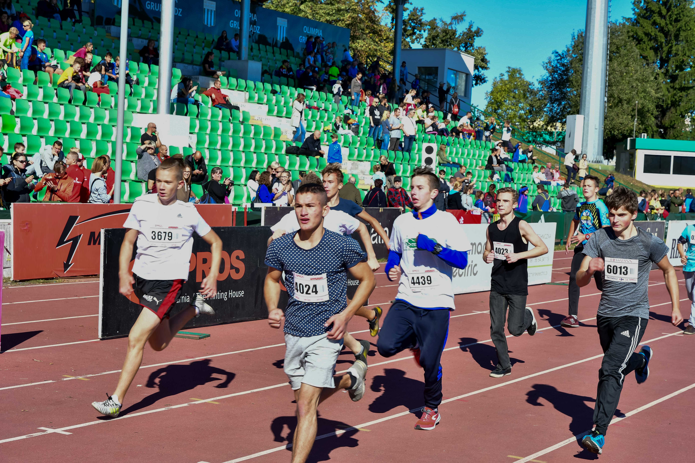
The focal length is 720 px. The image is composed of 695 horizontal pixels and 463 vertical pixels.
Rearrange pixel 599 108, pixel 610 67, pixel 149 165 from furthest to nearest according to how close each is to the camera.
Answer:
1. pixel 610 67
2. pixel 599 108
3. pixel 149 165

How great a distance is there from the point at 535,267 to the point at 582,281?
10.7 meters

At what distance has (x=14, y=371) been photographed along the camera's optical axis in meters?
7.15

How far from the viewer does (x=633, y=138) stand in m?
54.4

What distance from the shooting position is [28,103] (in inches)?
673

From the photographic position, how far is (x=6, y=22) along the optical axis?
1833cm

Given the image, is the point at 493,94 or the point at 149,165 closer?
the point at 149,165

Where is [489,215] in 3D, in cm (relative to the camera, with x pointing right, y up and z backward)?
(442, 51, -2234)

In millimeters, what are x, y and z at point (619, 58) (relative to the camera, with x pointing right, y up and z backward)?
(24373, 15484, -64500)

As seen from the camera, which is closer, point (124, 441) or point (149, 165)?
point (124, 441)

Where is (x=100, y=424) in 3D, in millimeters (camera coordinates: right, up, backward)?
(-1945, -1518, -5664)

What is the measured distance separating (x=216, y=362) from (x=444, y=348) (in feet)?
8.22

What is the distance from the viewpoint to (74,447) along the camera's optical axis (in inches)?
201

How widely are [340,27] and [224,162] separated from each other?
21.5 meters

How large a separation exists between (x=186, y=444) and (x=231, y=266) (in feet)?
16.7

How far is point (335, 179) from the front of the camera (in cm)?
732

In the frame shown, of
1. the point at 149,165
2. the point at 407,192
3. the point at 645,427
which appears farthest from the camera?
the point at 407,192

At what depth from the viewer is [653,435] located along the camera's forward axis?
6.02m

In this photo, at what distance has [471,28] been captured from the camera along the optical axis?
7069 centimetres

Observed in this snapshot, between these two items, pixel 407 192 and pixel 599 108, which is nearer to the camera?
pixel 407 192

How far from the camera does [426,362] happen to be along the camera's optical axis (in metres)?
5.86

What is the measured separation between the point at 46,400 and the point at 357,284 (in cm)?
677

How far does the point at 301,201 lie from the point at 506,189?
4321mm
